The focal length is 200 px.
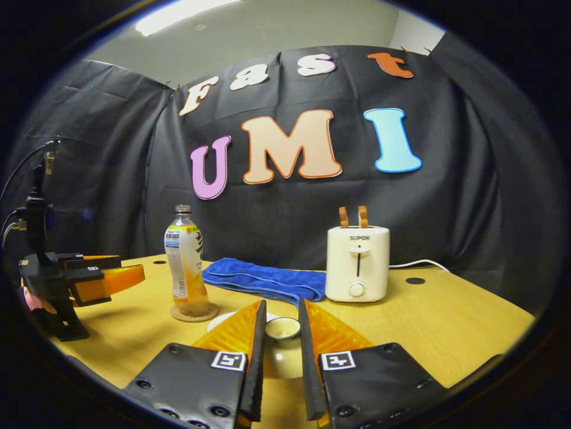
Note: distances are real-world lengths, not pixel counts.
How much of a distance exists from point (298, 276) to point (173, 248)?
0.333 m

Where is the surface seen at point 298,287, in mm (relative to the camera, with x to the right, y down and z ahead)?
(29, 185, 400)

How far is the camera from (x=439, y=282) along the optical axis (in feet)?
1.198

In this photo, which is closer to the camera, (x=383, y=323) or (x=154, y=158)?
(x=383, y=323)

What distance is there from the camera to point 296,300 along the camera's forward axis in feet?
1.177

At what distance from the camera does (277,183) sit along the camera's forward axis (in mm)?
715

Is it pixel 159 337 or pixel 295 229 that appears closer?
pixel 159 337

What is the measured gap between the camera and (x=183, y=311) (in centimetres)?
25.9

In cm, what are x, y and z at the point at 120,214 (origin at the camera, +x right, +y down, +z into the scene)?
(-96.3, -0.6, 81.1)

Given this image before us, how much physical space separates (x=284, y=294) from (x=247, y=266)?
0.205 meters

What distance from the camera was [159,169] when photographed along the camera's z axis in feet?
3.051

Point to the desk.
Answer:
(439, 328)

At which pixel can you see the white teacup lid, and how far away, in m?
[284, 328], 0.108 m

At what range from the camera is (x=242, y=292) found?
0.418m

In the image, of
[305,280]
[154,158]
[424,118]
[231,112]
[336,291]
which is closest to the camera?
[336,291]

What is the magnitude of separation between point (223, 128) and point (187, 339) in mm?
921

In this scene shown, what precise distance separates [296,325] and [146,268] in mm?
703

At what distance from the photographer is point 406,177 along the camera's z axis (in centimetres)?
54.7

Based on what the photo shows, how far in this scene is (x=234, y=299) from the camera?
0.376m
